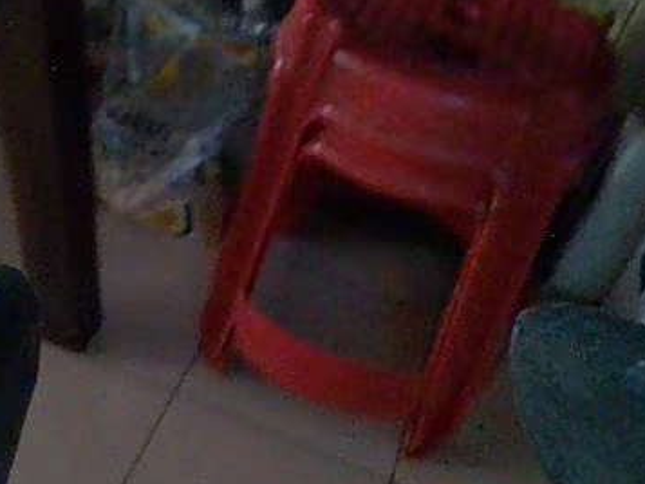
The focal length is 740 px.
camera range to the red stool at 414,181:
64.3 centimetres
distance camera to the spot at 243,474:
84.5 centimetres
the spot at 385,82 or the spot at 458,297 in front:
the spot at 385,82
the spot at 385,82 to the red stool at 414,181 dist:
8.7 centimetres
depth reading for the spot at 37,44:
58.6 centimetres
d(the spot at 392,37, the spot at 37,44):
29.8 centimetres
